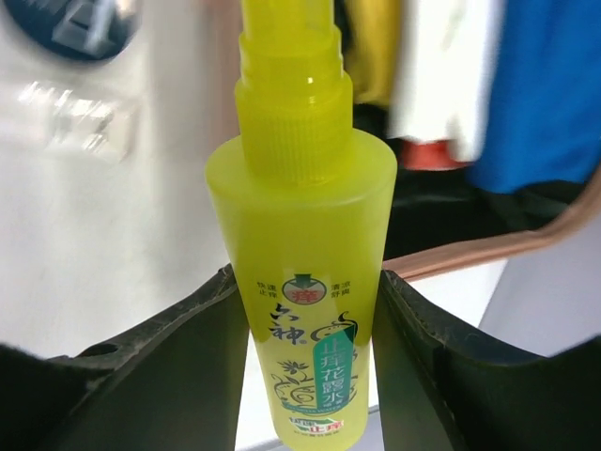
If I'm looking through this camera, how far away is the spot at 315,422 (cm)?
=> 13.7
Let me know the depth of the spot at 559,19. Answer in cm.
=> 23.8
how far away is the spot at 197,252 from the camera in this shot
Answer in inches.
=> 13.2
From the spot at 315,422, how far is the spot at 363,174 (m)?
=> 0.091
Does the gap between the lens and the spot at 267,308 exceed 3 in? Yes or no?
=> Yes.
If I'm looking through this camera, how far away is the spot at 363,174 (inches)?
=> 3.6
